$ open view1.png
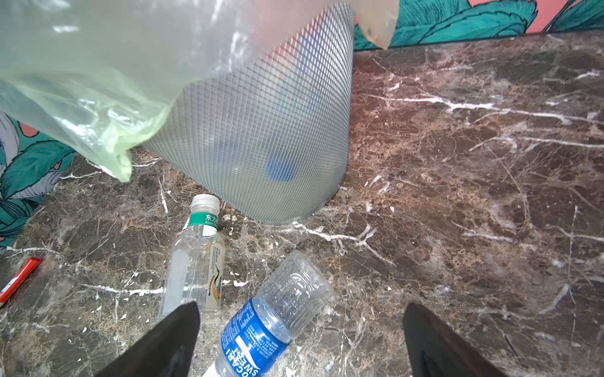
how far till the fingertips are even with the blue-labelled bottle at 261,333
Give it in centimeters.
6.9
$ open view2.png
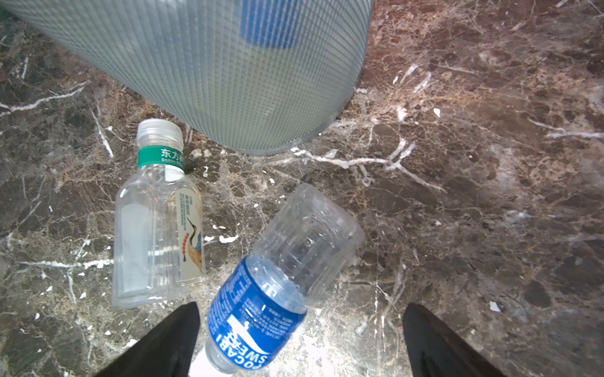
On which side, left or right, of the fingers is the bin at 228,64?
left
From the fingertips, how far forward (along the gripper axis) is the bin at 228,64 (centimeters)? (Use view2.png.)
6.6
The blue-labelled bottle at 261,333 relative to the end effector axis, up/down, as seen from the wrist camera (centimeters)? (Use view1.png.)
12.3 down
